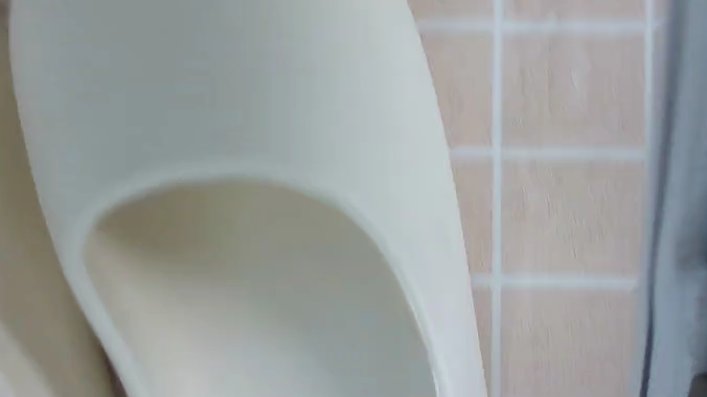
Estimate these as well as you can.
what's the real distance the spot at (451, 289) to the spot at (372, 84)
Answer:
~6.1 cm.
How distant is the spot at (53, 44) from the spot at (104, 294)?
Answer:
~6.6 cm.
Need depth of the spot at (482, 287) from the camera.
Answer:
~29.4 cm.
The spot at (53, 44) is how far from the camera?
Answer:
~24.6 cm.
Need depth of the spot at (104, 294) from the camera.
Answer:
~23.4 cm.
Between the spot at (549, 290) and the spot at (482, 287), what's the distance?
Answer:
~2.1 cm.
